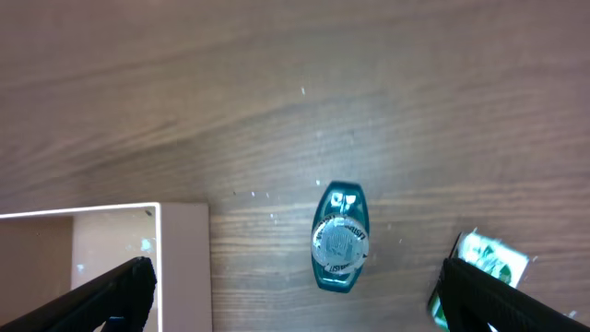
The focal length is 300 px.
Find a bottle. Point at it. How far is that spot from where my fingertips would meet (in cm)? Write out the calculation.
Where the fingertips would meet: at (291, 274), depth ≈ 9.5 cm
Bottle: at (341, 219), depth ≈ 16.0 cm
Ahead = object depth - fingertip depth = 16.0 - 9.5 = 6.5 cm
Right of the fingertips ≈ 2.7 cm
Down from the fingertips ≈ -0.5 cm
Distance = √(ahead² + right² + down²) = √(6.5² + 2.7² + (-0.5)²) = 7.1 cm
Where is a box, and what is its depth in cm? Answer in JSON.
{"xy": [66, 244], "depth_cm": 36.6}
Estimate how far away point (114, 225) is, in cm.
36.9
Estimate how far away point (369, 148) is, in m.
0.334
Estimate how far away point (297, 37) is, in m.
0.367
